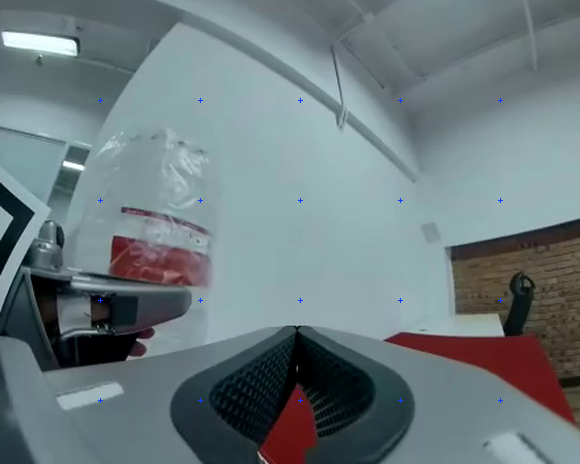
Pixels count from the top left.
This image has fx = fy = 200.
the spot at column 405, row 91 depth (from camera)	161.7 cm.
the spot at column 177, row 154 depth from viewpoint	28.1 cm.
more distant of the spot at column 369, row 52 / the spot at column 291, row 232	The spot at column 369, row 52.
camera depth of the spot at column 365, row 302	92.1 cm.
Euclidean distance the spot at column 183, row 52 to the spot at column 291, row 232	82.9 cm.
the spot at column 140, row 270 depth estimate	22.2 cm.
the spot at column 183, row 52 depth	55.2 cm.
